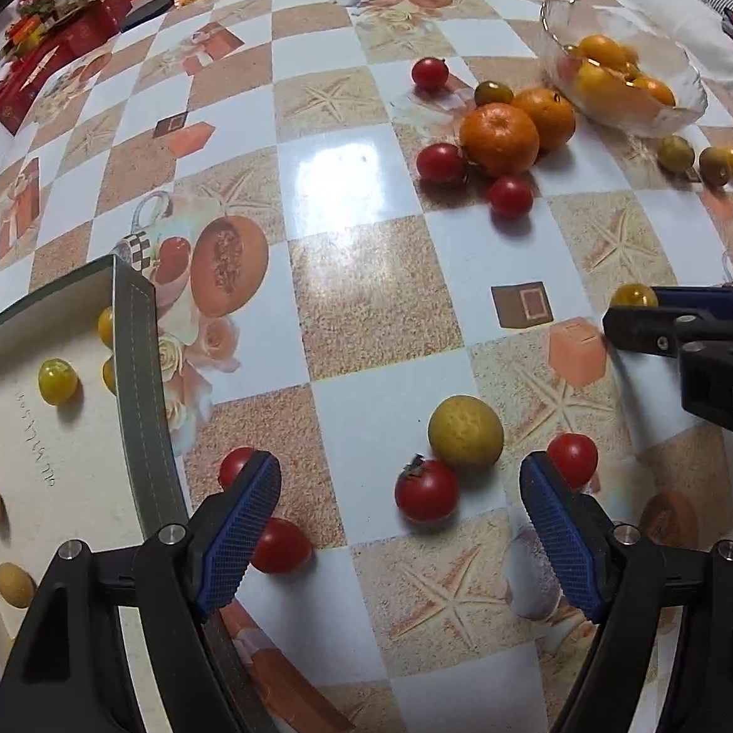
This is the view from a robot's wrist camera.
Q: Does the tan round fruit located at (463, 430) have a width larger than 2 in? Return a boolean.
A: False
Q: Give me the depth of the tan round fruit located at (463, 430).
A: 4.8 in from the camera.
